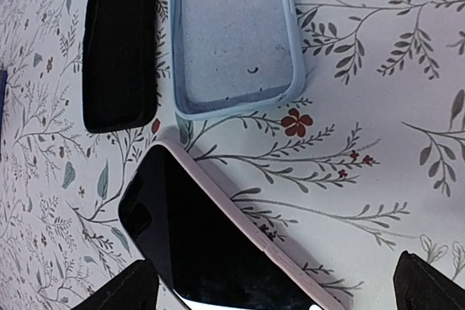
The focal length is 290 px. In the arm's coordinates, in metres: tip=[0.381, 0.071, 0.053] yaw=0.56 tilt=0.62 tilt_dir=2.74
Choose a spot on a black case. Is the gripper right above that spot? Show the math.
Black case: pixel (119, 48)
Going straight down, the gripper lands at: (309, 239)
Gap right in the image ~ -0.133 m
Gap up in the image ~ 0.120 m
Image right, in the arm's axes = (cos(yaw), sin(yaw)) = (cos(0.56), sin(0.56)) = (0.847, 0.531)
Image up, in the arm's axes = (-sin(yaw), cos(yaw)) = (-0.531, 0.847)
Move = gap right * image right + gap up * image up = -0.133 * (0.847, 0.531) + 0.120 * (-0.531, 0.847) = (-0.176, 0.031) m
New position = tip + move = (0.381, 0.071) + (-0.176, 0.031) = (0.205, 0.102) m
Length of the move = sqrt((-0.176)**2 + 0.031**2) = 0.179 m
Lined up (within 0.02 m)? 0.179 >= 0.02, so no
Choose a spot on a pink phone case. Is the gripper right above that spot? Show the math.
Pink phone case: pixel (169, 139)
Going straight down, the gripper lands at: (309, 239)
Gap right in the image ~ -0.086 m
Gap up in the image ~ 0.053 m
Image right, in the arm's axes = (cos(yaw), sin(yaw)) = (cos(0.56), sin(0.56)) = (0.847, 0.531)
Image up, in the arm's axes = (-sin(yaw), cos(yaw)) = (-0.531, 0.847)
Move = gap right * image right + gap up * image up = -0.086 * (0.847, 0.531) + 0.053 * (-0.531, 0.847) = (-0.101, -0.001) m
New position = tip + move = (0.381, 0.071) + (-0.101, -0.001) = (0.280, 0.070) m
Length of the move = sqrt((-0.101)**2 + (-0.001)**2) = 0.101 m
Lined up (within 0.02 m)? 0.101 >= 0.02, so no
